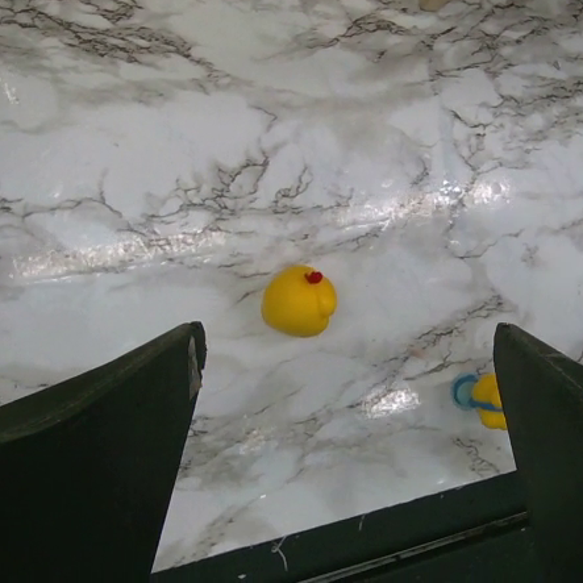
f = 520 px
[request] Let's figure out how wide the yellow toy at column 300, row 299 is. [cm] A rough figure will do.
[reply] It's about 4 centimeters across.
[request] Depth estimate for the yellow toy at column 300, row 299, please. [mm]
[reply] Around 261 millimeters.
